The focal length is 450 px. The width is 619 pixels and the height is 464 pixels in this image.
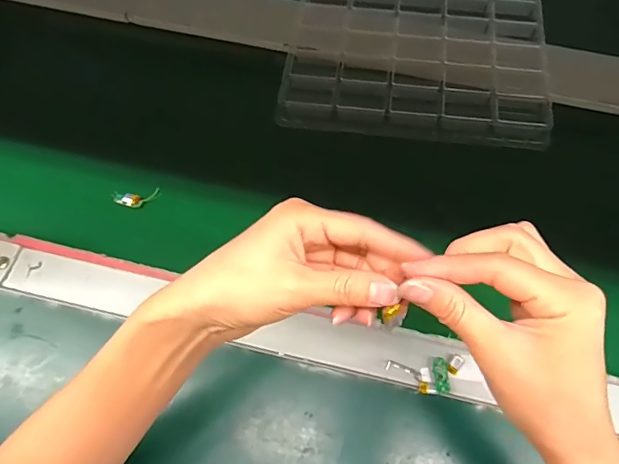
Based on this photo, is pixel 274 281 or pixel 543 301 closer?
pixel 543 301

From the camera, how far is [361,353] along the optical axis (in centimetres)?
39.5

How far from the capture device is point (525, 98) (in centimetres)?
46.2

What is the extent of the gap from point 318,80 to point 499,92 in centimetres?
19.8

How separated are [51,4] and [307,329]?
513 millimetres

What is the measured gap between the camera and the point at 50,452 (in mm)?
280

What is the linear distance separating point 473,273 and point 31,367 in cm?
37.7

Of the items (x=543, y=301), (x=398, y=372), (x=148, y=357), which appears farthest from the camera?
(x=398, y=372)

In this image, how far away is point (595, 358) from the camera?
19.0 cm

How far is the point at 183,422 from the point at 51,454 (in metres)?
0.161

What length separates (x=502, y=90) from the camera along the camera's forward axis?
47.1 cm

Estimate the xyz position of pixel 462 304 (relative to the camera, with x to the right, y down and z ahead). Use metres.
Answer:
(0.074, 0.035, 0.212)

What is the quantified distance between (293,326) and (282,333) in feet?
0.039

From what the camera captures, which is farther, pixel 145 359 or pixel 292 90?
pixel 292 90

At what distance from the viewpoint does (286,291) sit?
9.13 inches

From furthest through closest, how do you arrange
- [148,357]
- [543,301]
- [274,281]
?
[148,357] > [274,281] > [543,301]

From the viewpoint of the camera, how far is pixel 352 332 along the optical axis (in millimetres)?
406

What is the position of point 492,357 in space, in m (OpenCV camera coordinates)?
(0.087, 0.059, 0.206)

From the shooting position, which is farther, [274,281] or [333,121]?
[333,121]

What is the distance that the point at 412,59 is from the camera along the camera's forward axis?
1.626 ft

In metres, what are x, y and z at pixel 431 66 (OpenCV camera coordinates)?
(0.138, -0.185, 0.489)

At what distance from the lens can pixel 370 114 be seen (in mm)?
489

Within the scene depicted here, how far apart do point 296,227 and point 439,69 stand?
0.337 m
